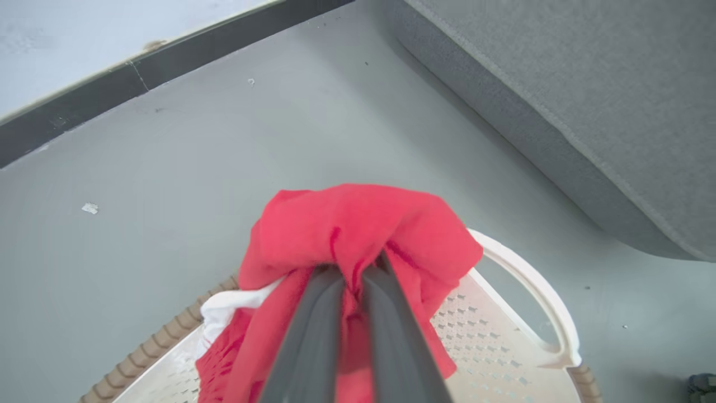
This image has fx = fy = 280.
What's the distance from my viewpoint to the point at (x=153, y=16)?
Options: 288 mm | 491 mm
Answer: 288 mm
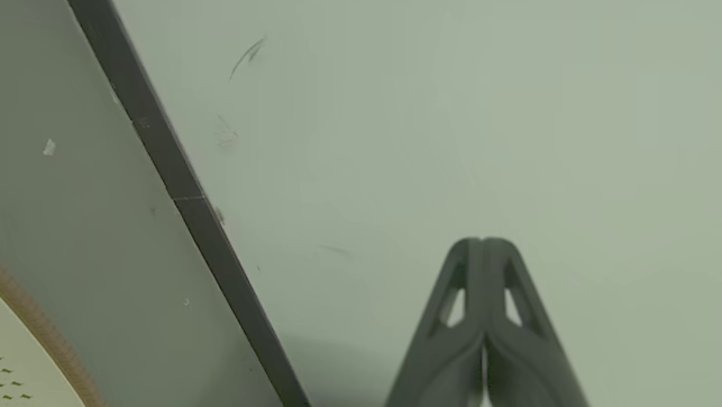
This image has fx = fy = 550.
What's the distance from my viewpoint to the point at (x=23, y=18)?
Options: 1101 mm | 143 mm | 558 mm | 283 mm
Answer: 558 mm
